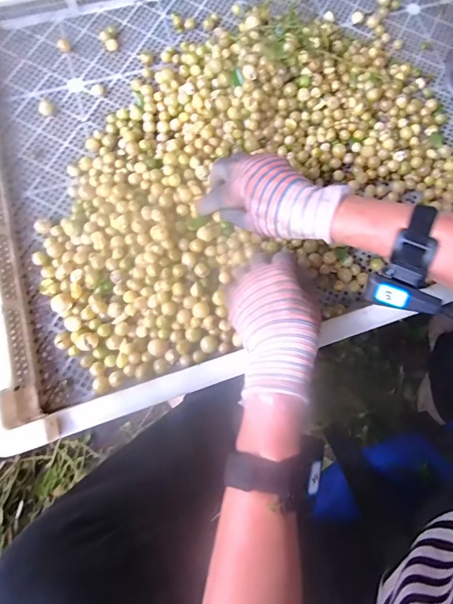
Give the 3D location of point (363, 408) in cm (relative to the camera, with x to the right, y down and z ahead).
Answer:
(25.3, 18.5, 69.7)

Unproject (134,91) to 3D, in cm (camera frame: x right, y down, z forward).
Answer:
(-12.4, -30.0, 52.9)

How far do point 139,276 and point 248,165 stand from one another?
182mm

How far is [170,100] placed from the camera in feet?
1.686

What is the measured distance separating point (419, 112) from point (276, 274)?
1.157 ft

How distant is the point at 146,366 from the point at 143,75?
40.1 cm

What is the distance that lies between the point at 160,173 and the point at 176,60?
0.195 metres

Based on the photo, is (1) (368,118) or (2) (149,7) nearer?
(1) (368,118)

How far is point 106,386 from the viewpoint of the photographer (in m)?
0.466

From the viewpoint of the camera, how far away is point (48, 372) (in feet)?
1.602

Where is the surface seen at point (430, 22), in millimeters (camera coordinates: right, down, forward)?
(323, -444, 516)

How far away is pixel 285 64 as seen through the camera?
0.471 m

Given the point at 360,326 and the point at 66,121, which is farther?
the point at 66,121

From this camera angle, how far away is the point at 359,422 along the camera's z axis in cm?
69.2

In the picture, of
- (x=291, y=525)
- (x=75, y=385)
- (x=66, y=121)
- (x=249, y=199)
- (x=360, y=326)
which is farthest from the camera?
(x=66, y=121)

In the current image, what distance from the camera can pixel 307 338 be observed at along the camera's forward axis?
34.0cm

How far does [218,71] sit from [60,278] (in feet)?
1.086

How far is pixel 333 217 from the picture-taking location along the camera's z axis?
34.0cm

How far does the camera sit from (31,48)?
0.557 m

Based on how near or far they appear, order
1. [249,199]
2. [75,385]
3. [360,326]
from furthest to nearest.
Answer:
[75,385] → [360,326] → [249,199]

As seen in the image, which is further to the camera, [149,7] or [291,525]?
[149,7]

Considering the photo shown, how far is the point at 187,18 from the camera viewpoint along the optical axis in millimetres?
536

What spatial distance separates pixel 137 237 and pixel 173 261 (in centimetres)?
5.3
